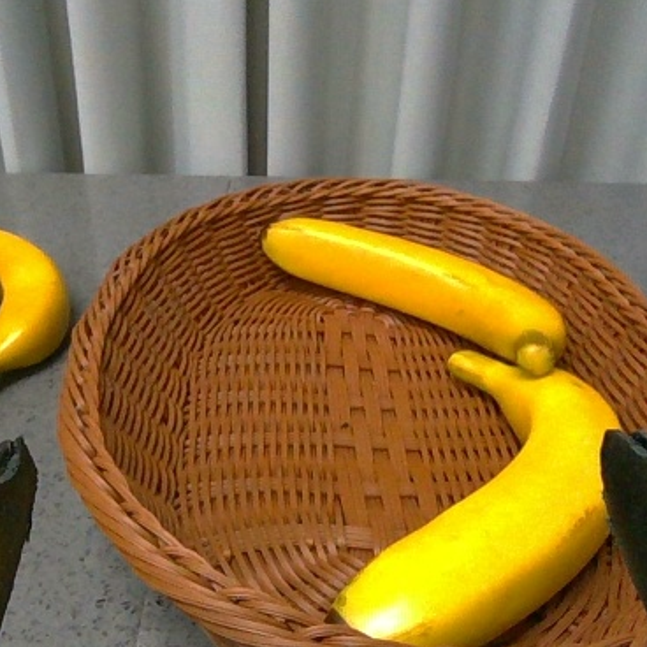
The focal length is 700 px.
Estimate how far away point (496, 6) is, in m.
0.589
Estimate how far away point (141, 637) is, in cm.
24.4
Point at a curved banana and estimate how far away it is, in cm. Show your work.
Position in the image: (398, 273)
Endpoints: (274, 223), (565, 343)
Size in the image = sqrt((565 - 274)^2 + (343 - 223)^2) = 315 px
Real size: about 17.0 cm
Distance from the camera = focal length * real size / size in the image = 700 * 17.0 / 315 = 37.8 cm
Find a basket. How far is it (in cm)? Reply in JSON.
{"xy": [264, 424], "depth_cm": 32.4}
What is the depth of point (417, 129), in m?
0.618
